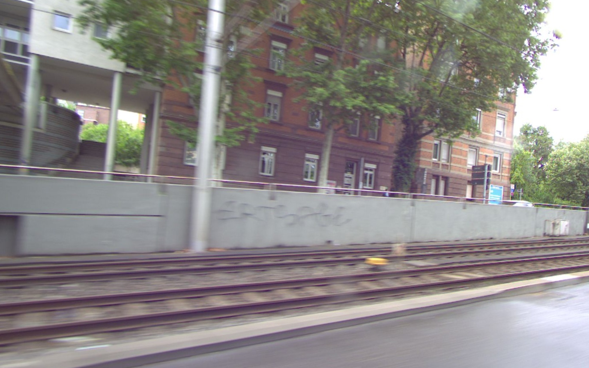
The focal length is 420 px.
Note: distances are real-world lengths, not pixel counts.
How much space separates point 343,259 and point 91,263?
5921mm

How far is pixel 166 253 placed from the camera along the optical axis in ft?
35.5

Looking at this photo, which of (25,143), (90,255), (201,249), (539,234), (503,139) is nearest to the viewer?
(90,255)

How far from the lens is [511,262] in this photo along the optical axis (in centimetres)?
1161

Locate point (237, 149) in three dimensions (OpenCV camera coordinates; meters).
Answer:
(-3.86, -2.26, 28.97)

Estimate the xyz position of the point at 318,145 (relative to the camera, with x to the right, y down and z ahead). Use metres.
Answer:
(1.78, -2.72, 31.53)

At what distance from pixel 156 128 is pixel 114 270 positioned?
21.6 meters

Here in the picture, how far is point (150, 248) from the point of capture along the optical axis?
11626mm

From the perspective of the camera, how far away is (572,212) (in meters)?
25.5

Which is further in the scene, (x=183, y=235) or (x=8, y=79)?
(x=8, y=79)

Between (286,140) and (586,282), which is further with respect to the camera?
(286,140)

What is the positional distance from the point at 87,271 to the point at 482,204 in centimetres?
1738

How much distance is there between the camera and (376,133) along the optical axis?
3388cm

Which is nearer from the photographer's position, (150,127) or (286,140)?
(150,127)

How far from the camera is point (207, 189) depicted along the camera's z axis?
12580 millimetres

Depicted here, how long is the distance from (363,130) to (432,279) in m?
26.0

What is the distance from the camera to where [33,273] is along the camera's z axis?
28.2 ft

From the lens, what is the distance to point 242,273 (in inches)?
341

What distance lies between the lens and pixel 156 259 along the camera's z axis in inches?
393

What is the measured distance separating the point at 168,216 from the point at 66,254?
2.67 metres

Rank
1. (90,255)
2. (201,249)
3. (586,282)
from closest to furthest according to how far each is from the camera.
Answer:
(586,282), (90,255), (201,249)

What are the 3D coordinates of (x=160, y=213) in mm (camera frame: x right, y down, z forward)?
(-3719, 803, 11841)

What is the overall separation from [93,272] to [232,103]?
17.1 meters
